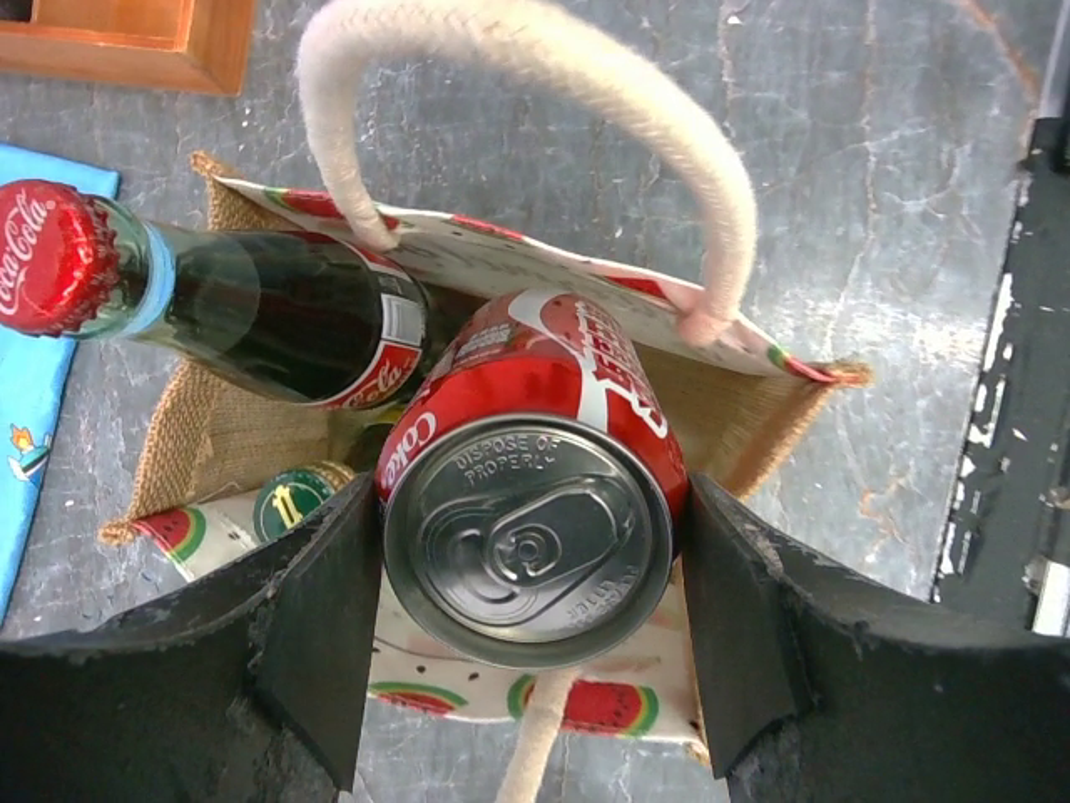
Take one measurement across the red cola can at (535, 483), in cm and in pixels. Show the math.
True size ≈ 5.9 cm
Opposite edges: (413, 401), (668, 574)
Size in the image = √((668 − 413)² + (574 − 401)²) = 308 px
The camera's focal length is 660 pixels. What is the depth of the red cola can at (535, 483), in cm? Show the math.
Depth = focal length × true size / size in the image = 660 × 5.9 / 308 = 12.6 cm
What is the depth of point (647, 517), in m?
0.12
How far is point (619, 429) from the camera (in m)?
0.12
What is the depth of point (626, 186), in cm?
34.0
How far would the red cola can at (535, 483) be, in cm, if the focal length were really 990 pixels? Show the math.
Depth = focal length × true size / size in the image = 990 × 5.9 / 308 = 19.0 cm
